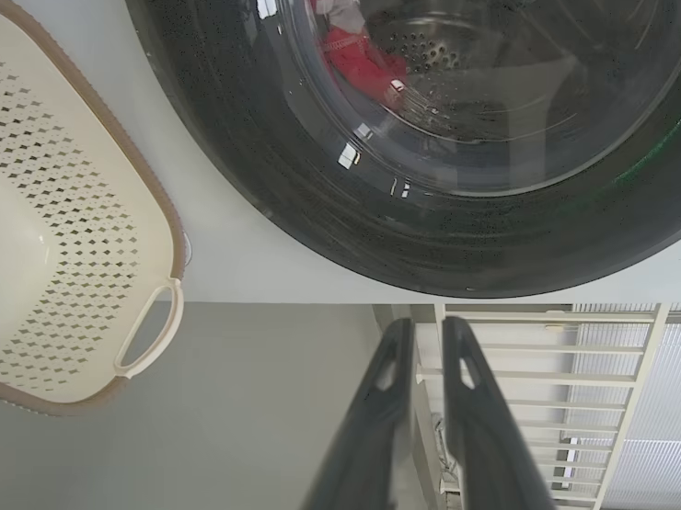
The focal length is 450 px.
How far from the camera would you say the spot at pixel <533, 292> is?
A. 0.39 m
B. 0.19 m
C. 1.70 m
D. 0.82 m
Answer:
A
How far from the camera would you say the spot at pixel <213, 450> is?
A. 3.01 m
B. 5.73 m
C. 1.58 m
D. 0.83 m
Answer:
D
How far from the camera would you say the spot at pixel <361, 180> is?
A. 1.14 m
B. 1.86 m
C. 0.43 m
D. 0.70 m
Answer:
C
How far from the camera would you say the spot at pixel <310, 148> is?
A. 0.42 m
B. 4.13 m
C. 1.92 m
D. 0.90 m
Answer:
A
